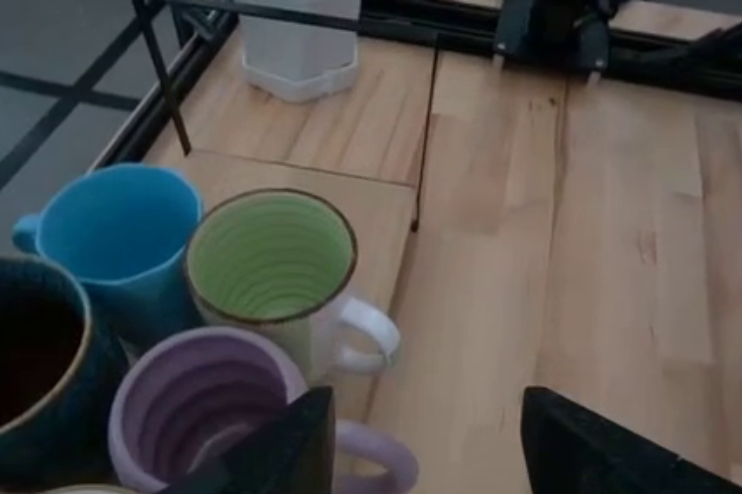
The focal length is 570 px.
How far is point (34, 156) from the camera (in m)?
1.814
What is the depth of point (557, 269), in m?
0.484
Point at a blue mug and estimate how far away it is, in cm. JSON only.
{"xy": [112, 227], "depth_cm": 33.9}
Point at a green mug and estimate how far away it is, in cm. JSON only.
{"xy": [271, 253], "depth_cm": 32.1}
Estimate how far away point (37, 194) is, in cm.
172.4
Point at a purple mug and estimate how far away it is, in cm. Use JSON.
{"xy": [217, 381], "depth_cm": 28.0}
